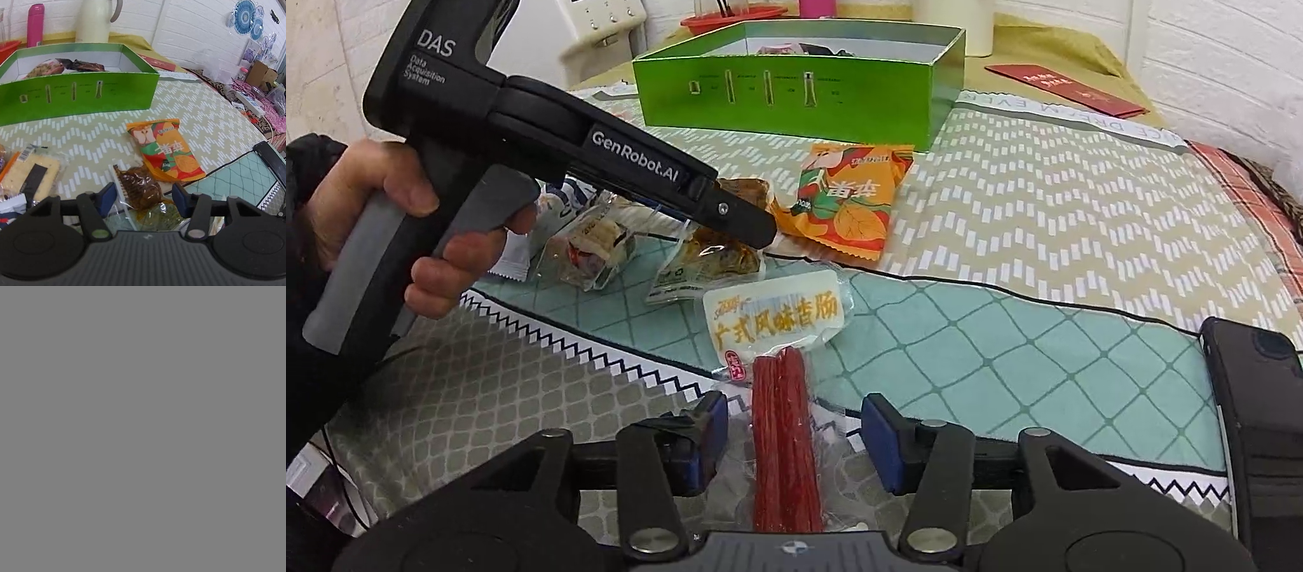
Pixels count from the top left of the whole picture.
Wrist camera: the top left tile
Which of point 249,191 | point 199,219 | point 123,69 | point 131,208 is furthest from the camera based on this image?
point 123,69

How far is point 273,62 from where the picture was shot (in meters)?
1.27

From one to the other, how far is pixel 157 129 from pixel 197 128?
0.349 feet

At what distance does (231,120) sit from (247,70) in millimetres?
1212

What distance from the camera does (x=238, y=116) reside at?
0.36 meters

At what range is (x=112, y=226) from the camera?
135mm

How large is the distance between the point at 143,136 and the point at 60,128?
115 millimetres

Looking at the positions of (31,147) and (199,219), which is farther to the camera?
(31,147)

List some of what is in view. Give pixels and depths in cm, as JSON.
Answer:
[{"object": "orange fruit packet", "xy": [165, 149], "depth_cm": 19.1}, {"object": "cracker packet", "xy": [34, 174], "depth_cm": 13.6}]

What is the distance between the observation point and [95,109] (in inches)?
9.39

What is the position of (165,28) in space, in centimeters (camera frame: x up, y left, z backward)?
(57.0, -10.4, -66.2)

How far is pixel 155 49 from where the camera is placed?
0.74 m

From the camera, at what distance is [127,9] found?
0.53 m

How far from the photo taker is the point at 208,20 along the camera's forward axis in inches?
27.49

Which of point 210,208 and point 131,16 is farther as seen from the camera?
point 131,16

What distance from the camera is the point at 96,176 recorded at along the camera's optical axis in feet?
0.55

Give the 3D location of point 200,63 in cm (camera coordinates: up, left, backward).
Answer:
(51.4, -36.4, -93.0)

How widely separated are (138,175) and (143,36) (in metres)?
0.74
